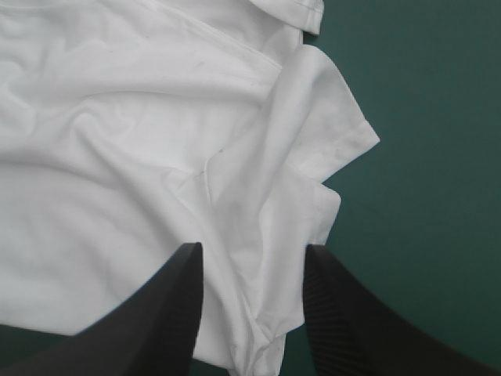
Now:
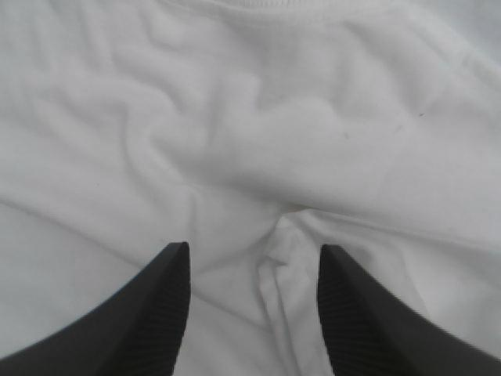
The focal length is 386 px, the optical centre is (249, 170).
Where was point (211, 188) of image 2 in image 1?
[48, 109]
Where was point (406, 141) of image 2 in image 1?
[140, 51]
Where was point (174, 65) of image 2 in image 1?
[14, 46]
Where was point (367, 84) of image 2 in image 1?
[114, 29]
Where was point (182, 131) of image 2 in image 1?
[25, 81]
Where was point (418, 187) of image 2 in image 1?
[152, 72]
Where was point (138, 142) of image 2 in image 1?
[0, 95]
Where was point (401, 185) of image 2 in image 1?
[143, 73]
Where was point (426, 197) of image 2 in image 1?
[157, 76]
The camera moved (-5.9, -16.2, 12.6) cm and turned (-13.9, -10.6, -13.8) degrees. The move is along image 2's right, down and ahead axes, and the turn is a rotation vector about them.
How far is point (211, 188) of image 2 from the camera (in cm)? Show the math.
Same point in image 1: (48, 109)
Lens distortion: small
Without the rotation = (48, 109) rotated by (13.9, 10.6, 13.8) degrees = (150, -23)
Disparity in y = -23 - 188 = -211 px
Pixels from centre = -23 - 170 = -193 px
Depth = (focal length * move down - pixels from centre * move ahead) / disparity = (386 * (-16.2) - (-193) * 12.6) / (-211) = (-6253.2 - (-2431.8)) / (-211) = -3821.4 / (-211) = 18.1 cm
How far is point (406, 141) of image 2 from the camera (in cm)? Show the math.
Same point in image 1: (140, 51)
Lens distortion: small
Without the rotation = (140, 51) rotated by (13.9, 10.6, 13.8) degrees = (251, -73)
Disparity in y = -73 - 141 = -214 px
Pixels from centre = -73 - 170 = -243 px
Depth = (focal length * move down - pixels from centre * move ahead) / disparity = (386 * (-16.2) - (-243) * 12.6) / (-214) = (-6253.2 - (-3061.8)) / (-214) = -3191.4 / (-214) = 14.9 cm
